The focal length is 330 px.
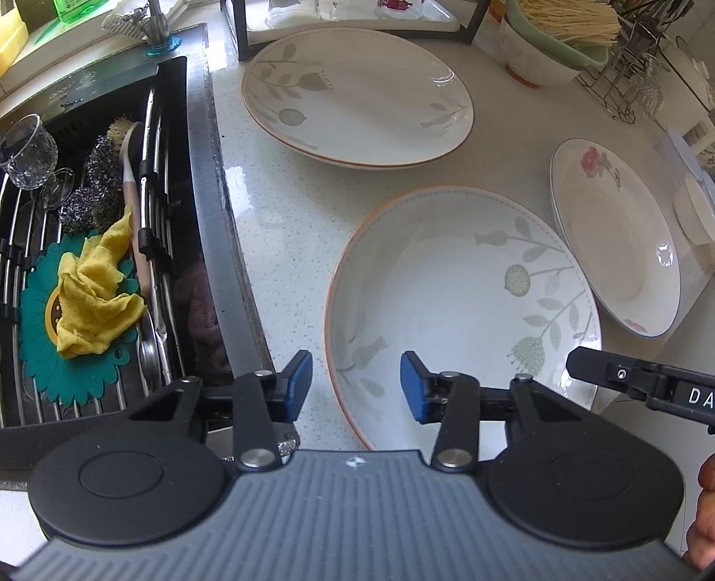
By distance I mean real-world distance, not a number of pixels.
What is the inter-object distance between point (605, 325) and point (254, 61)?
37.0 cm

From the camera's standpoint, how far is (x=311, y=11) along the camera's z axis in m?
0.29

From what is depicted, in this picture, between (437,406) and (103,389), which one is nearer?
(437,406)

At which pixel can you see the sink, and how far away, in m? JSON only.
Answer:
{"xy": [209, 223], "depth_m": 0.208}

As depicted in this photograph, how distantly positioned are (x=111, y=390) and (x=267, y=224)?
0.21 m

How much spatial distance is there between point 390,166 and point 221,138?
0.454 feet

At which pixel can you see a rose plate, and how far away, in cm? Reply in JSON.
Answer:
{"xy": [616, 241], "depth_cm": 26.1}

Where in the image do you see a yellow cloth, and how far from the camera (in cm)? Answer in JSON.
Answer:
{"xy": [93, 304], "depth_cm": 21.4}

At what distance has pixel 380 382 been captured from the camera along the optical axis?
0.18m

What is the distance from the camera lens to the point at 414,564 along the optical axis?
0.114ft

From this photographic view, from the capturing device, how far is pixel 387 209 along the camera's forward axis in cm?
18.8

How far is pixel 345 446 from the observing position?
0.17 meters

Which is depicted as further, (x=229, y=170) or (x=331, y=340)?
(x=229, y=170)

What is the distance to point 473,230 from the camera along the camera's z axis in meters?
0.21

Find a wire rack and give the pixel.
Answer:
(621,89)

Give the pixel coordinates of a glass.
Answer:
(27, 151)

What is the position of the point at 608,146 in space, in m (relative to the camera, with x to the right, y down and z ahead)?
(0.339, -0.182, 0.330)

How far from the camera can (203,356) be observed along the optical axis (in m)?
0.33

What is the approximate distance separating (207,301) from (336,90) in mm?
258

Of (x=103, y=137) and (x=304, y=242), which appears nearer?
(x=304, y=242)

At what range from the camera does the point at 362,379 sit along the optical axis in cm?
16.8

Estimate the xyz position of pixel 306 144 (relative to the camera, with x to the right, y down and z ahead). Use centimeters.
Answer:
(-3.7, -9.8, 22.6)
